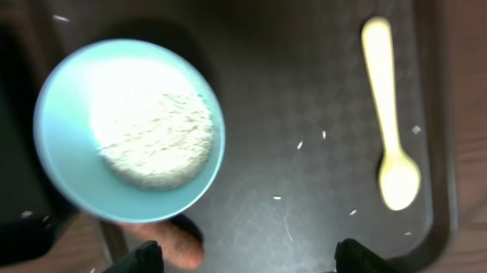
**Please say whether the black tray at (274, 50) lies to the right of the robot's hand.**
Yes

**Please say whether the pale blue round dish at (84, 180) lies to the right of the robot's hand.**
No

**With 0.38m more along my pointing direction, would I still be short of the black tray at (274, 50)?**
No

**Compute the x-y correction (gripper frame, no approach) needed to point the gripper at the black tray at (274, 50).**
22mm right, then 50mm up

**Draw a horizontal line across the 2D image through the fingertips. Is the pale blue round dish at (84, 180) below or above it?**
Above

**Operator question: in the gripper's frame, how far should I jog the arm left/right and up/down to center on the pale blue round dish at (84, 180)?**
115mm left, then 31mm down

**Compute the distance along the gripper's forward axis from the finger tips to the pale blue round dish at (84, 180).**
100mm

